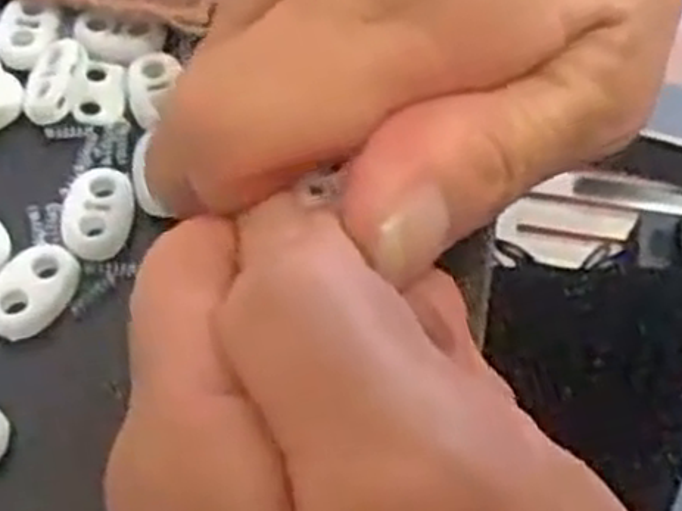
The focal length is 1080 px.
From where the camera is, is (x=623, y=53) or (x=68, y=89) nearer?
(x=623, y=53)

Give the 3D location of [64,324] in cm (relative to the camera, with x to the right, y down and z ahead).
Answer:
(-5.9, 1.5, 22.7)

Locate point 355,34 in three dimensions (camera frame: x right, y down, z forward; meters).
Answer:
(0.002, -0.032, 0.157)

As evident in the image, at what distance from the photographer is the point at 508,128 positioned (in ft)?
0.548

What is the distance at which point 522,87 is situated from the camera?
6.67 inches

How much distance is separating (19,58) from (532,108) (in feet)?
0.469

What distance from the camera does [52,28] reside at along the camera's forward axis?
263mm

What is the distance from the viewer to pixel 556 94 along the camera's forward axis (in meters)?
0.172

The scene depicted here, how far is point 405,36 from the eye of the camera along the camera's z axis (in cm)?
15.8

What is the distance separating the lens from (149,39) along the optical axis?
259 mm

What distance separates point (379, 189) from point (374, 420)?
1.51 inches

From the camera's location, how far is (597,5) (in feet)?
0.560

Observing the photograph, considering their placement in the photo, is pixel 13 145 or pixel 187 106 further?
pixel 13 145

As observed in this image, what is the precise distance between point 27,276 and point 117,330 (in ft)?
0.073

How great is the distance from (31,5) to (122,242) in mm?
72

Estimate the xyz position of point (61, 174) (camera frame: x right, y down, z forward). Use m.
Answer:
(-0.064, -0.019, 0.244)

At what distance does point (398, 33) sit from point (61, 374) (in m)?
0.109

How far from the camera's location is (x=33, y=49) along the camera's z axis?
259 mm

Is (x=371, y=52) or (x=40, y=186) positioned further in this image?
(x=40, y=186)

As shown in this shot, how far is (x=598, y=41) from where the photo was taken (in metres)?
0.173

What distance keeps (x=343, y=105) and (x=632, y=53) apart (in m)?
0.051
